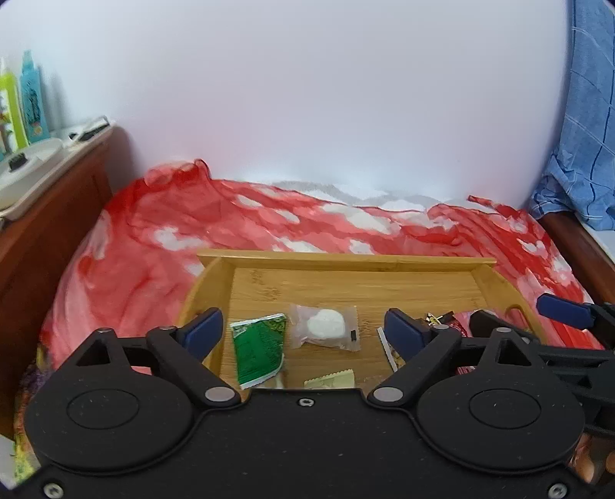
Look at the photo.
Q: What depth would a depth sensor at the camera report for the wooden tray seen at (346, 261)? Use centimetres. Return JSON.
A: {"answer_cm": 31.0}
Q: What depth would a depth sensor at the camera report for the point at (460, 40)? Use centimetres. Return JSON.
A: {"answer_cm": 36.0}
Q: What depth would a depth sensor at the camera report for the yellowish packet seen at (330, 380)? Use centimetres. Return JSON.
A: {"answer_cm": 21.3}
